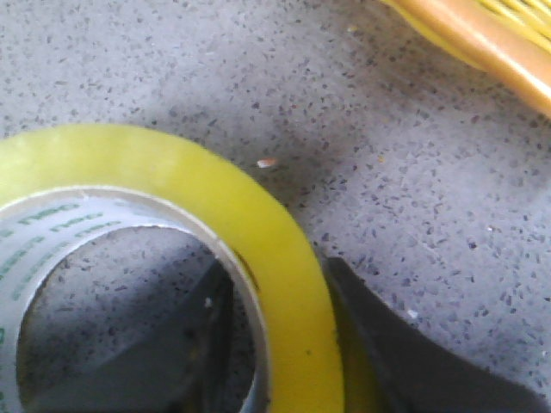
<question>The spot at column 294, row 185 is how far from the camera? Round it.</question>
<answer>14 centimetres</answer>
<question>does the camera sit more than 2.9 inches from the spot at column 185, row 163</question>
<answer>yes</answer>
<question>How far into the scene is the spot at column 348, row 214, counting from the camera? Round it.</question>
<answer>14 centimetres</answer>
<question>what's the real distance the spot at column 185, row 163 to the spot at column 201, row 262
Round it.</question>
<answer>5 centimetres</answer>
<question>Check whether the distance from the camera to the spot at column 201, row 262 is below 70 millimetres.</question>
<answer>no</answer>
